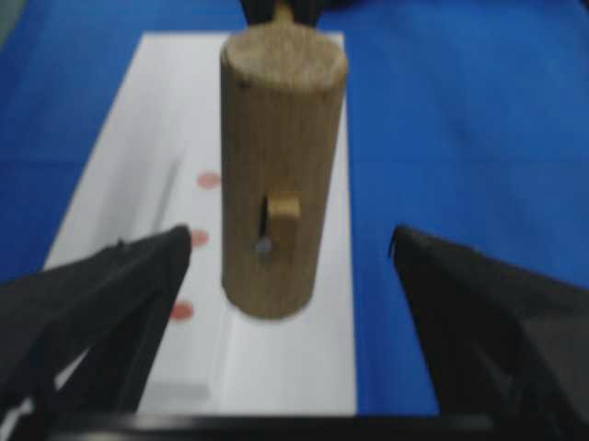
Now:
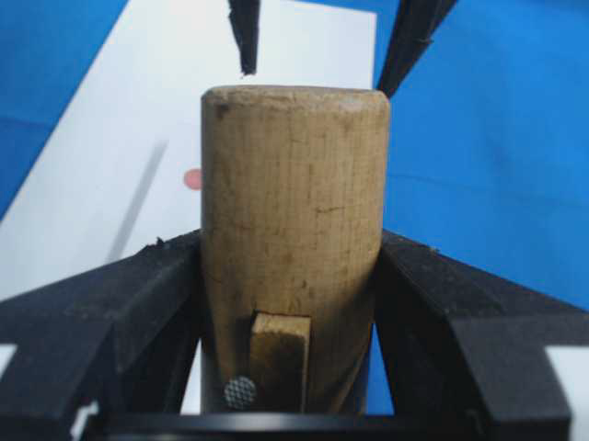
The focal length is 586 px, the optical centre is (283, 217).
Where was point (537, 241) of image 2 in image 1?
[503, 190]
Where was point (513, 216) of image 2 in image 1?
[481, 174]
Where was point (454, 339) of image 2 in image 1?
on the gripper
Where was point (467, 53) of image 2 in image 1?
[428, 52]
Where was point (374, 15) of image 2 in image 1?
[343, 34]
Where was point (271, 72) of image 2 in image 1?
hidden
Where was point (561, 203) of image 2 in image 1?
[522, 158]
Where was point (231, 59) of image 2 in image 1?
hidden
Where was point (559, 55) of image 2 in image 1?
[509, 41]
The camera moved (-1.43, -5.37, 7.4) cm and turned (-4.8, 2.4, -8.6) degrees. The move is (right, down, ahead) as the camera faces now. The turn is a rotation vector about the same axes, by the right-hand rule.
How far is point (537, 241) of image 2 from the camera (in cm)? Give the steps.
Same point in image 1: (503, 190)
Lens distortion: small
Corrected for the turn = (503, 190) rotated by (4.8, -2.4, 8.6) degrees = (482, 173)
Shift in y = 173 - 241 = -68 px
Pixels from centre = 173 - 217 = -44 px
Depth = (focal length * move down - pixels from centre * move ahead) / shift = (586 * (-5.37) - (-44) * 7.4) / (-68) = (-3146.82 - (-325.6)) / (-68) = -2821.22 / (-68) = 41.5 cm
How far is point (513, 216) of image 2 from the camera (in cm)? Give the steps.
Same point in image 1: (481, 174)
Lens distortion: small
Corrected for the turn = (481, 174) rotated by (4.8, -2.4, 8.6) degrees = (463, 154)
Shift in y = 154 - 216 = -62 px
Pixels from centre = 154 - 217 = -63 px
Depth = (focal length * move down - pixels from centre * move ahead) / shift = (586 * (-5.37) - (-63) * 7.4) / (-62) = (-3146.82 - (-466.2)) / (-62) = -2680.62 / (-62) = 43.2 cm
